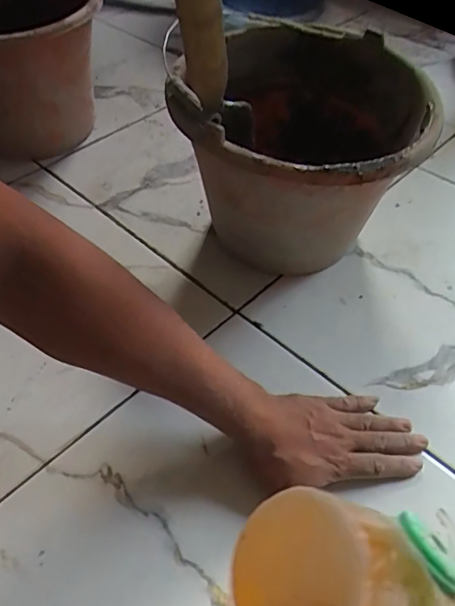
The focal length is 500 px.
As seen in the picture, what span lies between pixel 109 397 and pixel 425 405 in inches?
12.37

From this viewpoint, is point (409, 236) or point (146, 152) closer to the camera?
point (409, 236)

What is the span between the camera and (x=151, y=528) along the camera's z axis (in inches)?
16.58

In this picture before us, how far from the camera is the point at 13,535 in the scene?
416 millimetres

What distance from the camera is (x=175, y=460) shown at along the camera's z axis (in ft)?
1.508

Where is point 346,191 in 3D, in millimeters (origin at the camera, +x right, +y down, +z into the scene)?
(106, -100, 448)

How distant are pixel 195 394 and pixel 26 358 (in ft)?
0.789

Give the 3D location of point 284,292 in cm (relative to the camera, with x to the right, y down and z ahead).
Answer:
(6.7, -1.3, 59.6)

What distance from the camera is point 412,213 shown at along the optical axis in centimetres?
68.7

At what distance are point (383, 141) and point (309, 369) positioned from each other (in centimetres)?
28.9

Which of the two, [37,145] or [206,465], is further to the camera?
[37,145]

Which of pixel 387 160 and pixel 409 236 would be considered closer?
pixel 387 160

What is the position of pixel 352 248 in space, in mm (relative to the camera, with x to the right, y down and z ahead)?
(159, -69, 635)

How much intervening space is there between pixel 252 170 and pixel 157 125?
0.471 meters

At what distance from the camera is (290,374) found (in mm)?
535

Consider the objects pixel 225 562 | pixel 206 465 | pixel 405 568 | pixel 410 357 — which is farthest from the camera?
pixel 410 357

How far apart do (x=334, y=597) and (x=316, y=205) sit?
1.271ft

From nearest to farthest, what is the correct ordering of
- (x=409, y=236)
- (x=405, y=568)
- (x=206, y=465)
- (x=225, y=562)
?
(x=405, y=568), (x=225, y=562), (x=206, y=465), (x=409, y=236)

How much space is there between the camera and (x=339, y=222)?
514 millimetres

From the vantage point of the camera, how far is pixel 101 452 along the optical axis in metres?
0.463

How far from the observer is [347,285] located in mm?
597

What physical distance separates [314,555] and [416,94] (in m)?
0.455

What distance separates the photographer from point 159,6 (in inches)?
48.82
